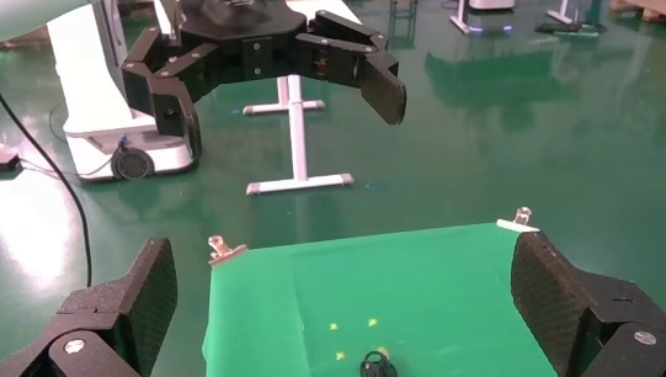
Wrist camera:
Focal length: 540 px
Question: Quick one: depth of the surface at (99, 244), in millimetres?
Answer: Maybe 957 mm.

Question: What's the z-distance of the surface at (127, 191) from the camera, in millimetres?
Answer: That's 1127 mm.

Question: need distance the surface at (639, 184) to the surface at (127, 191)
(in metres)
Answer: ~1.088 m

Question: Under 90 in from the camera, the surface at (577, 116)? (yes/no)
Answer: Yes.

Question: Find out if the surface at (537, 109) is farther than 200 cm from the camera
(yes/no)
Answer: No.

